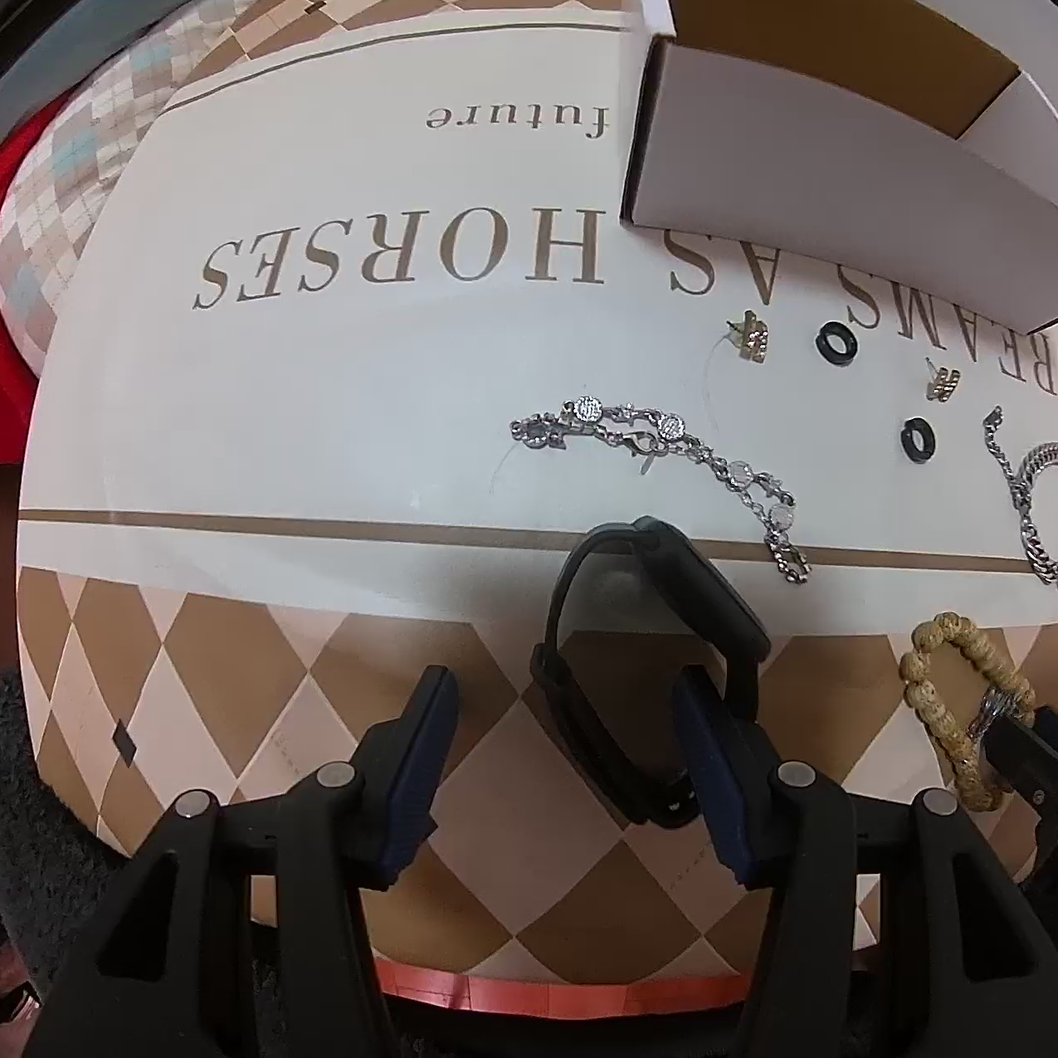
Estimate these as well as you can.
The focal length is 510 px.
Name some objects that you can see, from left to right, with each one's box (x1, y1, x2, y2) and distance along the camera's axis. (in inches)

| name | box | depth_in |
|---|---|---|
| silver charm bracelet | [510, 396, 811, 584] | 5.1 |
| black smart band | [531, 516, 770, 829] | 3.9 |
| gold earring | [727, 310, 769, 363] | 5.1 |
| black ring | [900, 417, 936, 464] | 5.1 |
| beige beaded bracelet | [900, 612, 1036, 811] | 5.0 |
| gold earring | [925, 358, 961, 402] | 5.2 |

